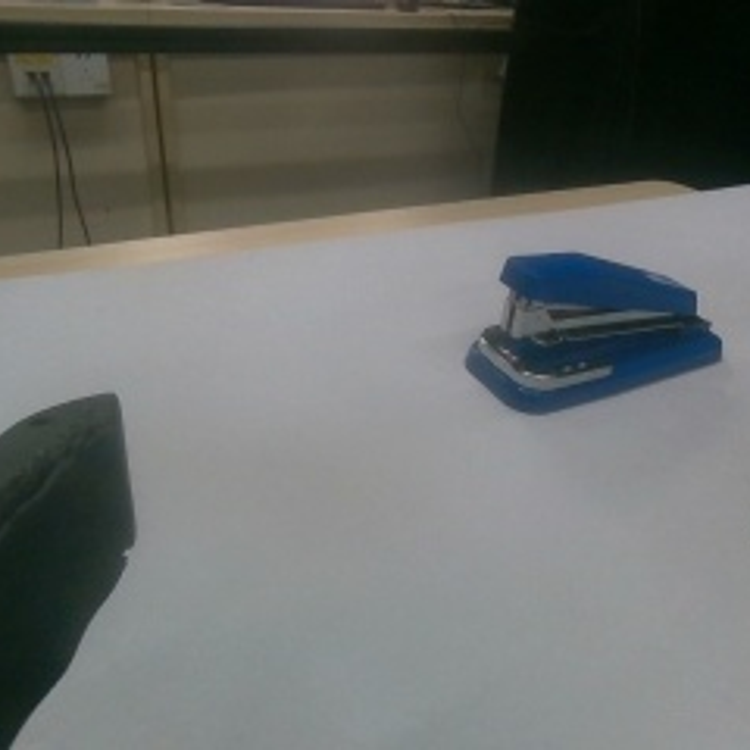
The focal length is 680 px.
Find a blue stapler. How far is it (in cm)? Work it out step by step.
Pixel: (601, 332)
Edge pixels: (593, 257), (593, 398)
Size in the image = 398 - 257 = 141 px
True size ≈ 6.5 cm
Depth = focal length * true size / size in the image = 680 * 6.5 / 141 = 31.3 cm
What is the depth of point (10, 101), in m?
1.231
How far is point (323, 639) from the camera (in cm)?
19.9
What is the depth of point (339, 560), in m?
0.225
